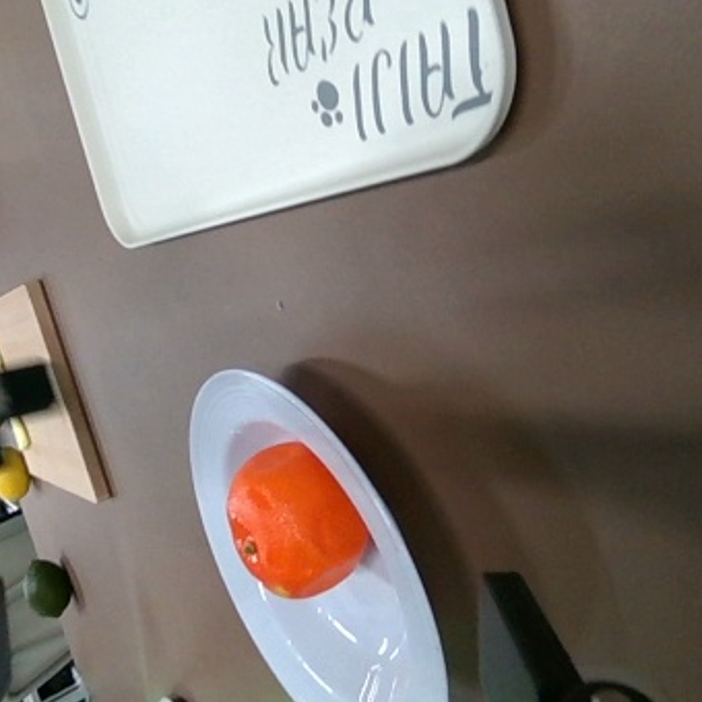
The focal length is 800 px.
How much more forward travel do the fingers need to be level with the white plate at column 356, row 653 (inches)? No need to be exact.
10 in.
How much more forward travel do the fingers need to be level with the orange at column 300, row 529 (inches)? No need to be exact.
8 in.
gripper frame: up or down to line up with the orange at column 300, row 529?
Down.
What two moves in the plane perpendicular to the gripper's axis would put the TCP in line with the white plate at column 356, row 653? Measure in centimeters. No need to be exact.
Right by 5 cm and down by 17 cm.
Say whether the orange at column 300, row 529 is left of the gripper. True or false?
False.
